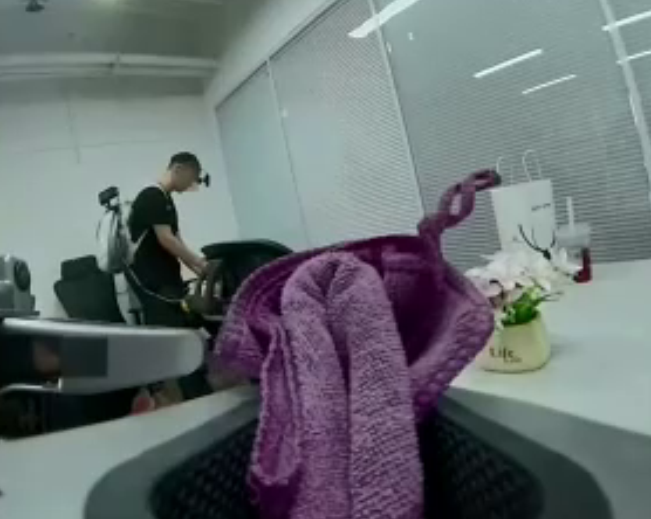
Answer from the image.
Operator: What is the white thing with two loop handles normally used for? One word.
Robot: Carrying
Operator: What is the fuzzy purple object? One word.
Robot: Towel
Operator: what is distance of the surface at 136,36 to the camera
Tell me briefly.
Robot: Estimated at 3035 mm.
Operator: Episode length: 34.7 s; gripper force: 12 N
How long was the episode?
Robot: The episode was 34.7 s long.
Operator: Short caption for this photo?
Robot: Gripper holding purple cloth in office
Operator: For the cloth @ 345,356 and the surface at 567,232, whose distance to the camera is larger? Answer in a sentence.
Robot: The surface at 567,232 lies farther out.
